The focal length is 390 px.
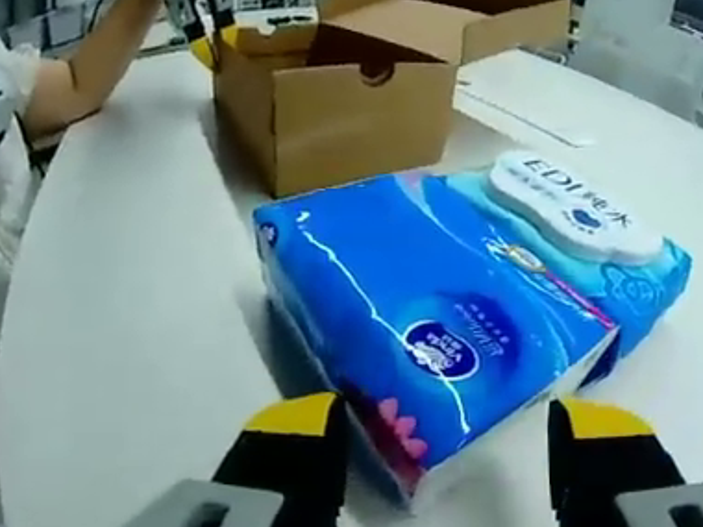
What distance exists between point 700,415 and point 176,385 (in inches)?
10.18

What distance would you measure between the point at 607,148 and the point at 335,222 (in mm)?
427

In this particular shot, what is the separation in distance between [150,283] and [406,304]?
16.0 cm

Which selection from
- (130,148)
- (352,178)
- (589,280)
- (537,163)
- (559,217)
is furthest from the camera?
(130,148)

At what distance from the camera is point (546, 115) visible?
474 mm

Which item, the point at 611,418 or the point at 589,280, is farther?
the point at 589,280

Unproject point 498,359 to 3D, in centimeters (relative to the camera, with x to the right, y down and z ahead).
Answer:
(4.3, 3.0, 10.9)

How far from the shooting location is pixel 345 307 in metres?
0.13

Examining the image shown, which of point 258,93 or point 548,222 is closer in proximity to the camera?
point 548,222

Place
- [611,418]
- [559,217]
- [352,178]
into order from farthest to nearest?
1. [352,178]
2. [559,217]
3. [611,418]

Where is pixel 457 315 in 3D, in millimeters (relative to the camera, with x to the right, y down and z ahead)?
(34, 17, 122)

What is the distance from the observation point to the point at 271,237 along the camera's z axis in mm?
154

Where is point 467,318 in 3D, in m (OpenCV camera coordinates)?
(0.037, 0.018, 0.121)

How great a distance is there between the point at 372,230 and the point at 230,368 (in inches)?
3.59

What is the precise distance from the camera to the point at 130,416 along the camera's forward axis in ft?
0.47

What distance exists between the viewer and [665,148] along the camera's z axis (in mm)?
432

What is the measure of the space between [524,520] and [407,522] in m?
0.04

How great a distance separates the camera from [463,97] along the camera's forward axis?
50.1 cm

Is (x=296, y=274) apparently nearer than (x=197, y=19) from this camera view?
Yes

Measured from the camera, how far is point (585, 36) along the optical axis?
911mm

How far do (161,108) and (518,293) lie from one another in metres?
0.49

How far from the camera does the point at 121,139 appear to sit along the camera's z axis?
364mm

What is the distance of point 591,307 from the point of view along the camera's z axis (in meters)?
0.12
